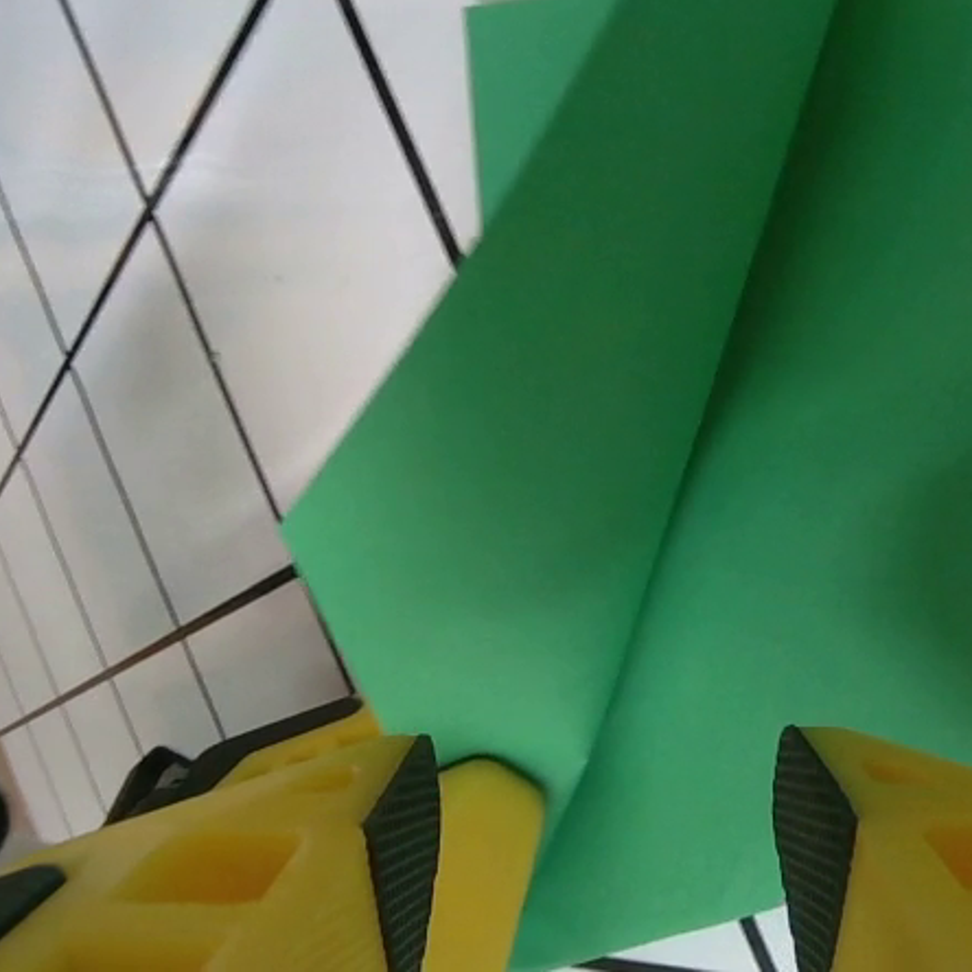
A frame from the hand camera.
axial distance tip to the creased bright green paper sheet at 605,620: 3.7 centimeters
